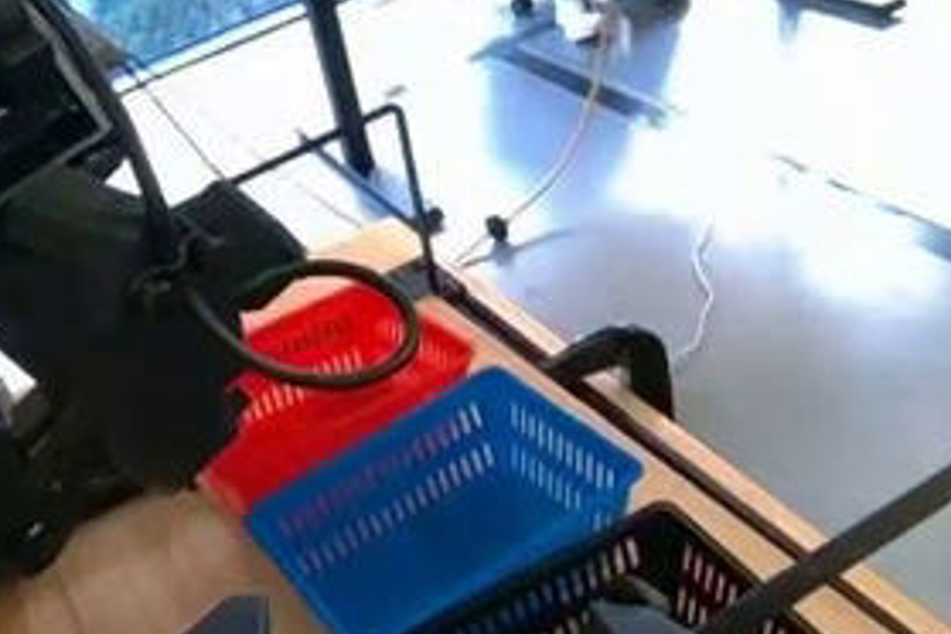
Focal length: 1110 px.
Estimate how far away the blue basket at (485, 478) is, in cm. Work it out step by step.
Real span ≈ 16.1 cm
Edges: (300, 589), (583, 425)
Span in the image = √((583 - 300)² + (589 - 425)²) = 327 px
Distance from the camera = focal length · real span / span in the image = 1110 · 16.1 / 327 = 54.7 cm
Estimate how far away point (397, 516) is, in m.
0.567
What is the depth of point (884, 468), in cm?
178.2
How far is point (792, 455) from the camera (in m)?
1.863
